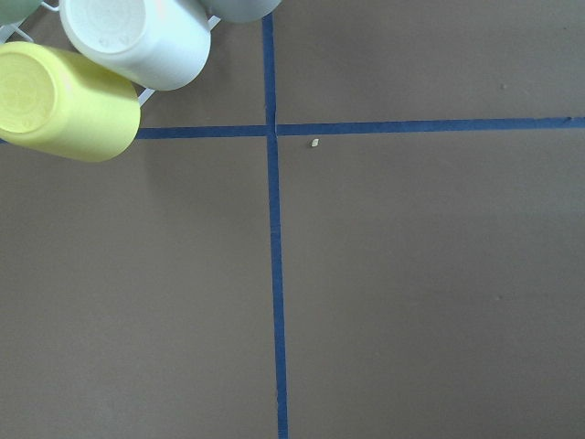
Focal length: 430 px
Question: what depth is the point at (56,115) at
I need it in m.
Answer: Looks like 0.233 m.

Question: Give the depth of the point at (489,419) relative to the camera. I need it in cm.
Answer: 40.7 cm.

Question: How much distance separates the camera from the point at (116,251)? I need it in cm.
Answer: About 40.0 cm.

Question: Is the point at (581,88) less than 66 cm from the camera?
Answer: Yes

